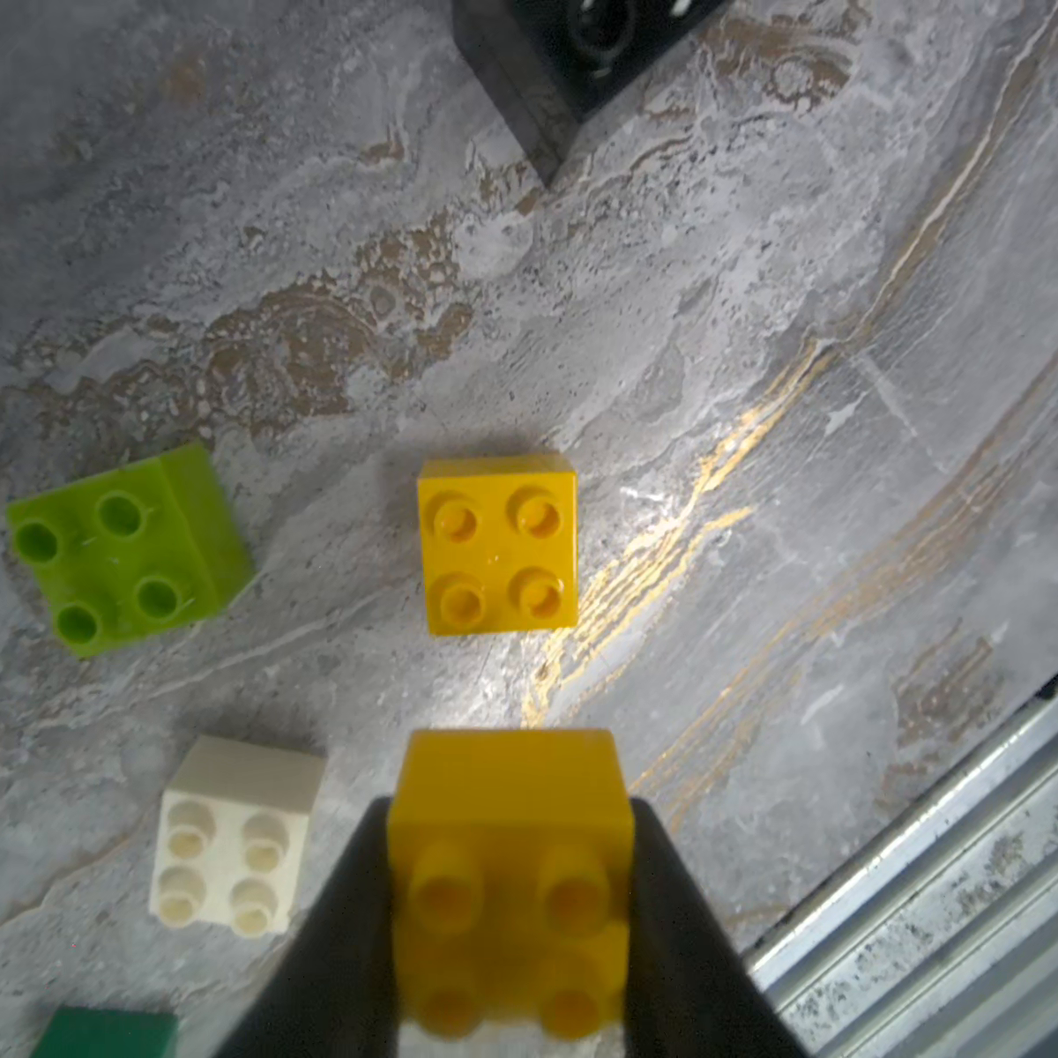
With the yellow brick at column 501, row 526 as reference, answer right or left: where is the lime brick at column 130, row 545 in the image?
left
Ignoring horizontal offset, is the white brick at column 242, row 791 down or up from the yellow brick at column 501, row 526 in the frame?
down
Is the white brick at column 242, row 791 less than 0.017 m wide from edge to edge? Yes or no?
no
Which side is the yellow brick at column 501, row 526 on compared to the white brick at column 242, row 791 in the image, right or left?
right
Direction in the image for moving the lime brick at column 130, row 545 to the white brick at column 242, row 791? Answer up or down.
down
